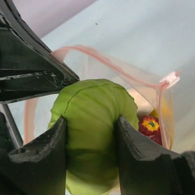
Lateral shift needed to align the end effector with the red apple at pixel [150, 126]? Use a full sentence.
The arm's lateral step to align the jaws with the red apple at pixel [150, 126] is 8.0cm to the right.
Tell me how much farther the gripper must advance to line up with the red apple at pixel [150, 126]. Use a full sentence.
Measured along the approach axis, the fingertips are short of the red apple at pixel [150, 126] by 4.6cm.
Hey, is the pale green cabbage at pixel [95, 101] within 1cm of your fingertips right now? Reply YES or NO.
NO
